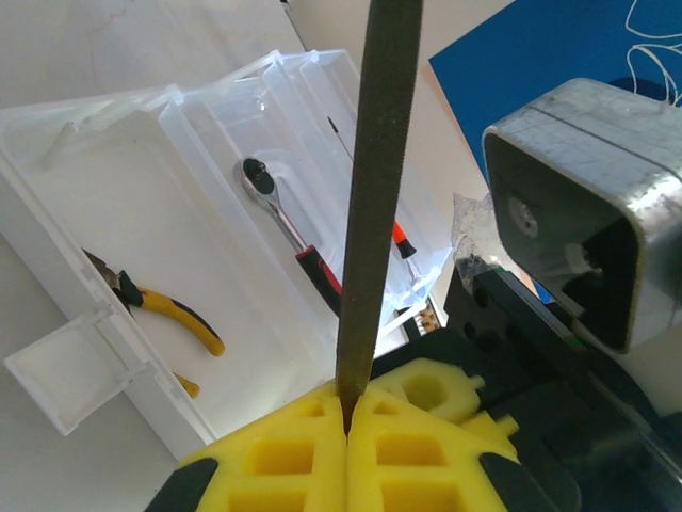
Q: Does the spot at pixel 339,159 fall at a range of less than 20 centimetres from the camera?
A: no
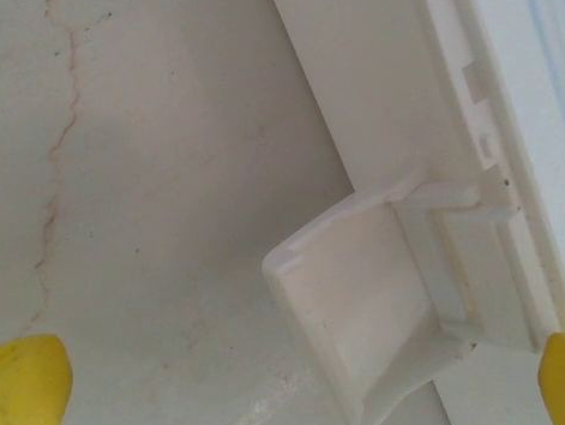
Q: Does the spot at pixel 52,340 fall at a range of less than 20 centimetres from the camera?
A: yes
